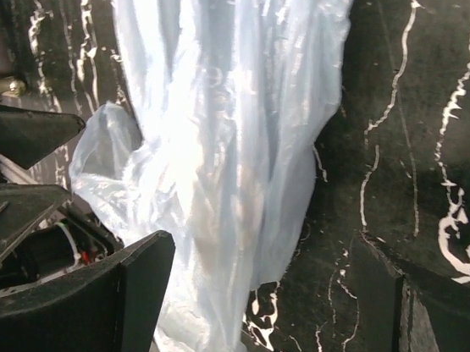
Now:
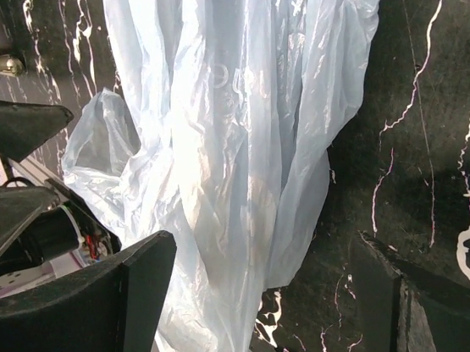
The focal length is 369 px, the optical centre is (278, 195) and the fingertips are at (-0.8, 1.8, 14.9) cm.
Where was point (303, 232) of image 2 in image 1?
[291, 223]
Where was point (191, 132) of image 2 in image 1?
[189, 124]
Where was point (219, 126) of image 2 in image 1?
[213, 121]
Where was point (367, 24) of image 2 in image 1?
[338, 27]
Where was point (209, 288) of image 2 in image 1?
[202, 273]
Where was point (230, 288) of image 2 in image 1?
[221, 272]
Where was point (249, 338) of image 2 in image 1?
[239, 327]
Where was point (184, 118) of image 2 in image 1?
[182, 111]
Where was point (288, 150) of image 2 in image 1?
[276, 144]
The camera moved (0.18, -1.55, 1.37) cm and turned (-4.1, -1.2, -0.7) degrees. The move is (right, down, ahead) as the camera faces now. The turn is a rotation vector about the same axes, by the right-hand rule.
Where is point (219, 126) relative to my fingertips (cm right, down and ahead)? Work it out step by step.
In image 1: (213, 121)
Lens distortion: small
With the camera's turn undone = (213, 121) rotated by (4.1, 1.2, 0.7) degrees = (221, 93)
Shift in y = 93 − 126 = -33 px
Pixels from centre = 93 − 195 = -102 px
Depth = (focal length × move down − pixels from centre × move ahead) / shift = (369 × (-1.55) − (-102) × 1.37) / (-33) = (-571.95 − (-139.74)) / (-33) = -432.21 / (-33) = 13.1 cm
Right of the camera = (x − centre x) × depth / focal length = (219 − 278) × 13.1 / 369 = -2.1 cm
Down from the camera = (y − centre y) × depth / focal length = (126 − 195) × 13.1 / 369 = -2.4 cm
From the fingertips = (right, down, depth) − fingertips = (-2.1, -2.4, 13.1) − (-0.8, 1.8, 14.9) = (-1.3, -4.2, -1.8) cm
Between the fingers? no
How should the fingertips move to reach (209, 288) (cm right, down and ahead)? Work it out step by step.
In image 1: (202, 273)
Lens distortion: small
With the camera's turn undone = (202, 273) rotated by (4.1, 1.2, 0.7) degrees = (210, 245)
Shift in y = 245 − 288 = -43 px
Pixels from centre = 245 − 195 = 50 px
Depth = (focal length × move down − pixels from centre × move ahead) / shift = (369 × (-1.55) − 50 × 1.37) / (-43) = (-571.95 − 68.5) / (-43) = -640.45 / (-43) = 14.9 cm
Right of the camera = (x − centre x) × depth / focal length = (209 − 278) × 14.9 / 369 = -2.8 cm
Down from the camera = (y − centre y) × depth / focal length = (288 − 195) × 14.9 / 369 = 3.8 cm
From the fingertips = (right, down, depth) − fingertips = (-2.8, 3.8, 14.9) − (-0.8, 1.8, 14.9) = (-2.0, 2.0, 0.0) cm
Between the fingers? maybe
